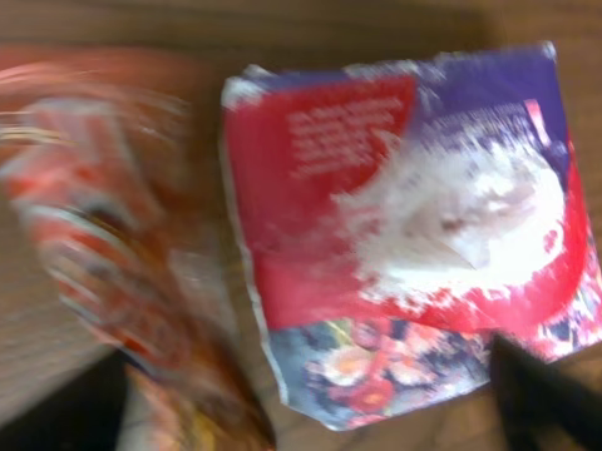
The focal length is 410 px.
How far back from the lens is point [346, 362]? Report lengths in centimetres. I'd say 13.6 cm.
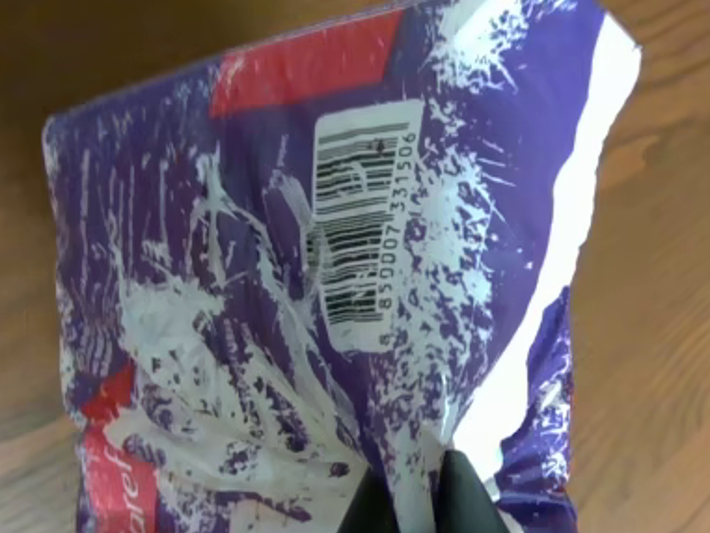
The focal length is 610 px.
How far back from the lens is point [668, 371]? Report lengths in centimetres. I'd say 36.9 cm.
